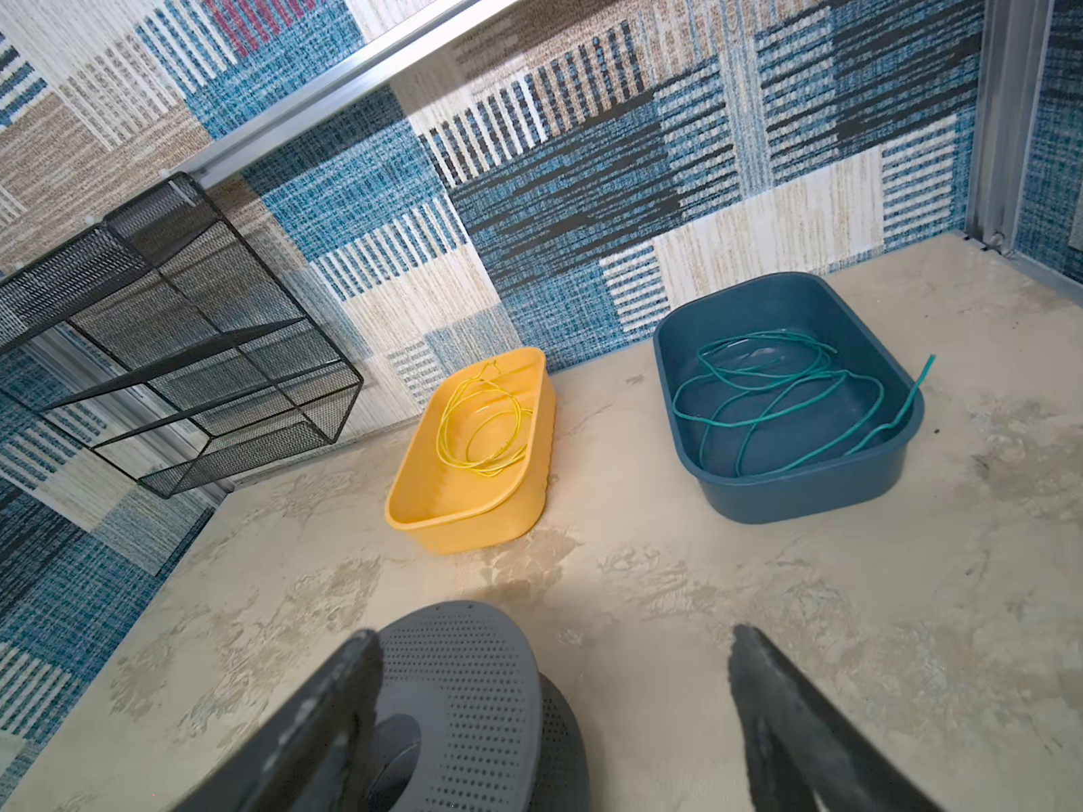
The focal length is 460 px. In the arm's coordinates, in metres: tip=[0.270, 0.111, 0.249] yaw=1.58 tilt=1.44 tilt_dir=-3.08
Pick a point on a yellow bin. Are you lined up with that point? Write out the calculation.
Yellow bin: pixel (470, 522)
Spot straight below the gripper: below the picture
Error right in the picture ≈ -0.158 m
Error up in the picture ≈ 0.233 m
Picture right, in the arm's axes = (cos(yaw), sin(yaw)) = (cos(1.58), sin(1.58)) = (-0.009, 1.000)
Picture up, in the arm's axes = (-sin(yaw), cos(yaw)) = (-1.000, -0.009)
Move = error right × picture right + error up × picture up = -0.158 × (-0.009, 1.000) + 0.233 × (-1.000, -0.009) = (-0.232, -0.160) m
New position = tip + move = (0.270, 0.111) + (-0.232, -0.160) = (0.038, -0.049) m
Distance to move = √((-0.232)² + (-0.160)²) = 0.282 m
Lined up (within 0.02 m)? 0.282 ≥ 0.02, so no
